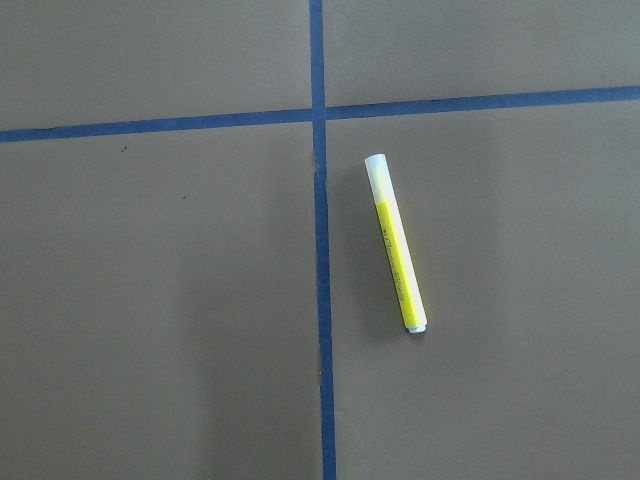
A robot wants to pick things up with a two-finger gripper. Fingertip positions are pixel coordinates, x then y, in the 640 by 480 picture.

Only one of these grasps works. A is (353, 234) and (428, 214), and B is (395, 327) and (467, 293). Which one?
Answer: A

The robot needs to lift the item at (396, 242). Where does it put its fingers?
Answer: [[369, 249], [419, 237]]

